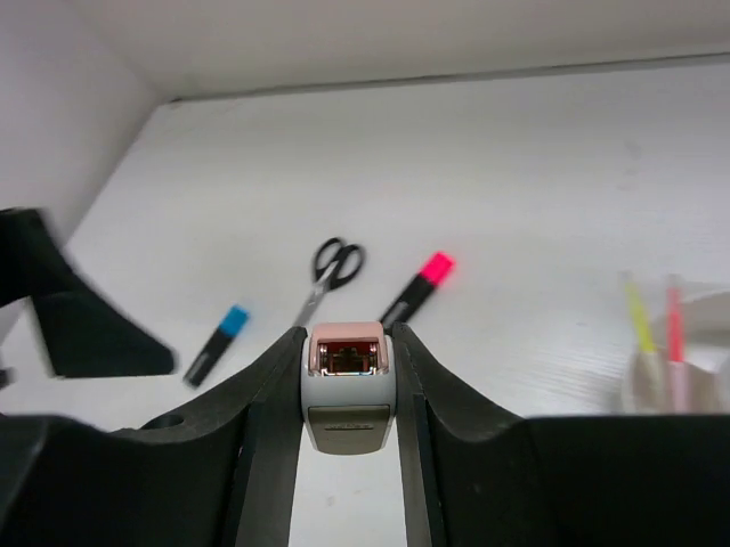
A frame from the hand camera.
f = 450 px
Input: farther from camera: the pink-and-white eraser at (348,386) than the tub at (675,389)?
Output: No.
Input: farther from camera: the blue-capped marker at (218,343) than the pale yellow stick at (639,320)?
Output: Yes.
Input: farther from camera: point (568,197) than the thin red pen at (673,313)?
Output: Yes.
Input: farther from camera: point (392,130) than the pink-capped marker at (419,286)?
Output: Yes.
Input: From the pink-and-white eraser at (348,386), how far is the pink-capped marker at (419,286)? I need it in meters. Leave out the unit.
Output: 0.376
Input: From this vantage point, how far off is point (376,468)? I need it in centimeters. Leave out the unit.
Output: 3.1
